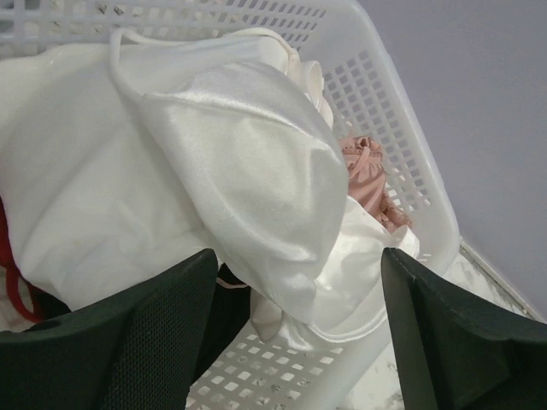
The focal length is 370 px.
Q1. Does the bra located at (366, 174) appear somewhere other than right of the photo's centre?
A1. no

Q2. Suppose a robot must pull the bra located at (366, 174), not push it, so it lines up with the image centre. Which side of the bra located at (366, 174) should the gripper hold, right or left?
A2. left

